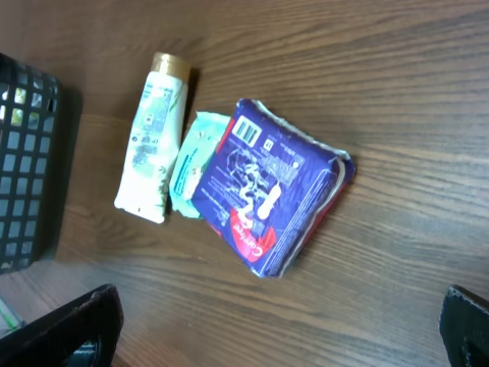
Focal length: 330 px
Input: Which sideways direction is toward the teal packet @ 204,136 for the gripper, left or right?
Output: left
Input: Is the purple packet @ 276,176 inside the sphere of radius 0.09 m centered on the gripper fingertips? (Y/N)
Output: N
